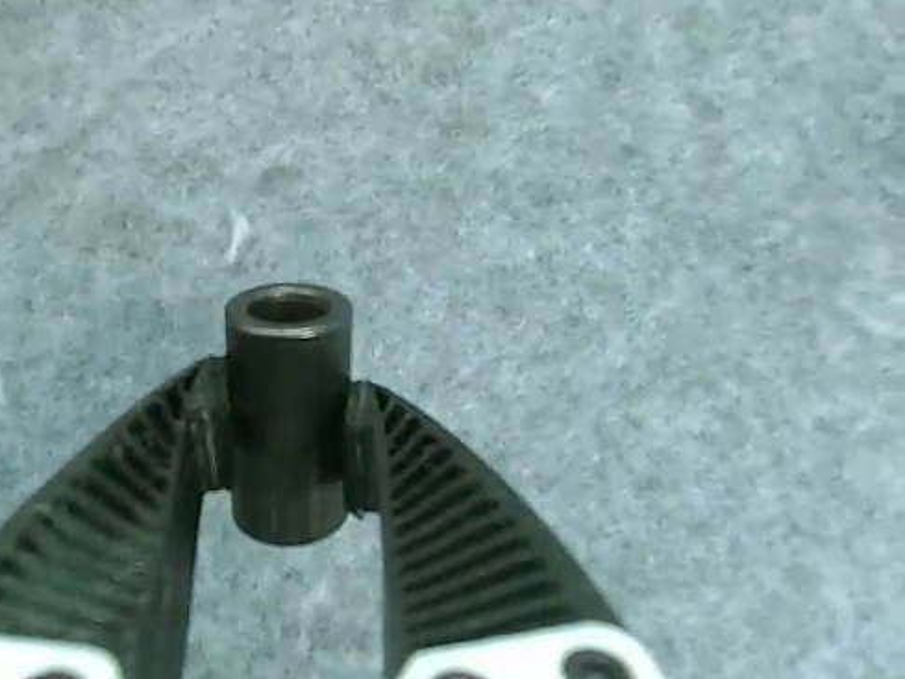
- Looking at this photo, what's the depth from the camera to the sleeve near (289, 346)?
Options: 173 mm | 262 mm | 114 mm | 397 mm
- 114 mm
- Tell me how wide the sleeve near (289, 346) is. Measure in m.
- 0.016 m
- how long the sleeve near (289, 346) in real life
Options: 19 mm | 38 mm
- 38 mm
